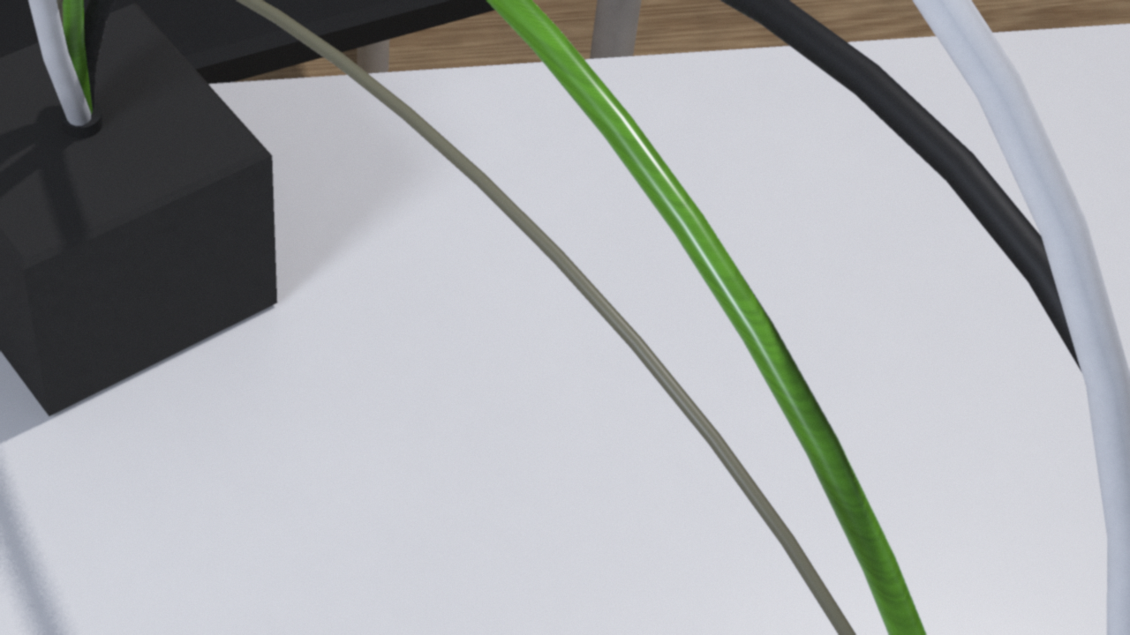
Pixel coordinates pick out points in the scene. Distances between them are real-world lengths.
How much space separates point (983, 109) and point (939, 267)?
0.446m

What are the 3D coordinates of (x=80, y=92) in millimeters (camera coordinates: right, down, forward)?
(-152, -71, 650)

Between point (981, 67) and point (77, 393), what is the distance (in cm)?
43.6

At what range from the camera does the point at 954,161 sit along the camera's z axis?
1.326ft

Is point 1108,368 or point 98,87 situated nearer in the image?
point 1108,368

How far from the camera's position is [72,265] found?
2.125 feet

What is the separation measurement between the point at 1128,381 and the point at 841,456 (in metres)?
0.094

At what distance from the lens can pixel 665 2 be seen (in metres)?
1.914

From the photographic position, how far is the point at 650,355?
1.377 feet

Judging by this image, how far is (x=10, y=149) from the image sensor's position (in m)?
0.663

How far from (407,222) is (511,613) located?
170 millimetres

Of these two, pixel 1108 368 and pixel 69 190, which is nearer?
pixel 1108 368

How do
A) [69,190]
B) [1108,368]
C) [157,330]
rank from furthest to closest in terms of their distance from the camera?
1. [157,330]
2. [69,190]
3. [1108,368]

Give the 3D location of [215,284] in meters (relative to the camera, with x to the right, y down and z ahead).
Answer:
(-0.118, -0.011, 0.702)

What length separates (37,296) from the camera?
25.49 inches

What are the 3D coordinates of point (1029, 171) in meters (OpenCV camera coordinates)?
(0.075, -0.023, 0.332)

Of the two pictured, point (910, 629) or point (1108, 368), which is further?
point (910, 629)

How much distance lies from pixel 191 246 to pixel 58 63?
3.20 inches

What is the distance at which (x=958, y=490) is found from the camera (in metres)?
0.707

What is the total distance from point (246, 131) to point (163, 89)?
0.034 m

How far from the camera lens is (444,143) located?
1.469 ft

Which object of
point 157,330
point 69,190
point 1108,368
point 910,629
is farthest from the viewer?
point 157,330

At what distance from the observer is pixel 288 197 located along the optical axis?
76.7 cm
